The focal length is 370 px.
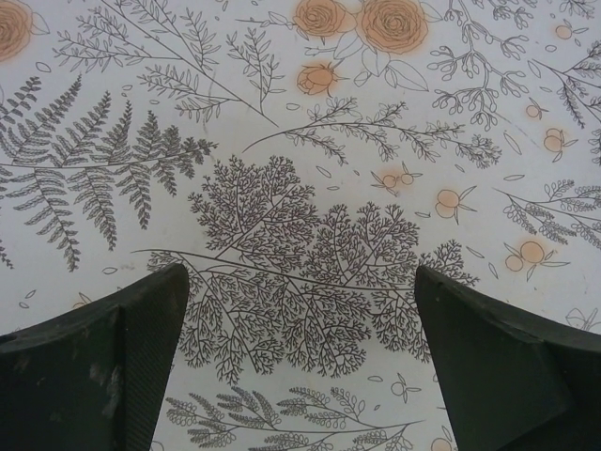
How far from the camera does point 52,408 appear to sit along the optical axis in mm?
66

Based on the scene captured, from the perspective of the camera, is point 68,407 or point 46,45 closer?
point 68,407

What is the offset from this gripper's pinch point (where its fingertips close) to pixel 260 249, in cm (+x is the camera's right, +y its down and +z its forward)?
(-1.8, -0.8, 2.7)

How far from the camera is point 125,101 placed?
0.19 meters

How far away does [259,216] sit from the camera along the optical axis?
7.07 inches

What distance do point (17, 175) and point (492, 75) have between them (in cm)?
25.3

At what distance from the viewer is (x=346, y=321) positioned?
17.0 cm

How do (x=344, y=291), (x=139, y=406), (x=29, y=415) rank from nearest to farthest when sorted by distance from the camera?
(x=29, y=415), (x=139, y=406), (x=344, y=291)

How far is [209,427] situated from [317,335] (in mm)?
62

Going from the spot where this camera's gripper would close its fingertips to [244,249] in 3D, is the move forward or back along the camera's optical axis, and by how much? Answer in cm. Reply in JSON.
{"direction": "forward", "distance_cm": 2.7}

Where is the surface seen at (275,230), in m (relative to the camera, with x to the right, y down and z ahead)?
(-0.010, 0.002, 0.178)

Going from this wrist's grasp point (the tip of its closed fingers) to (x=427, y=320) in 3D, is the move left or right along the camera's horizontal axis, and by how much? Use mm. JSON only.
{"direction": "right", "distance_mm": 47}

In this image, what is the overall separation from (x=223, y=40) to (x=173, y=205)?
95 mm

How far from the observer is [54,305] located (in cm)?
16.8

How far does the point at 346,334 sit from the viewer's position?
0.17 meters

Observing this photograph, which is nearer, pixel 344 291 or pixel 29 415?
pixel 29 415

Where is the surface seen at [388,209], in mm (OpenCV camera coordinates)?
(45, -8, 182)

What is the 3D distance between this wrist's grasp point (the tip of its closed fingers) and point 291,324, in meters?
0.03

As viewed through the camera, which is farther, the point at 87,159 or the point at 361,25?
the point at 361,25

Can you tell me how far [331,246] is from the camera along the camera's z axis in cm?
17.7

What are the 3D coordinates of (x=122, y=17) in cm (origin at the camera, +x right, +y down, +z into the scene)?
(-9.6, -11.5, 20.1)

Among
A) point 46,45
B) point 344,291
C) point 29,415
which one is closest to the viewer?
point 29,415

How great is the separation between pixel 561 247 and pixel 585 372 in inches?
5.65

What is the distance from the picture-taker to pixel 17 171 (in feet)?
0.59

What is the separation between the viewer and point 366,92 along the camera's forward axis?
195 millimetres

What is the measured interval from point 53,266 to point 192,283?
6.7cm

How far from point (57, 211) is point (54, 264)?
1.01 inches
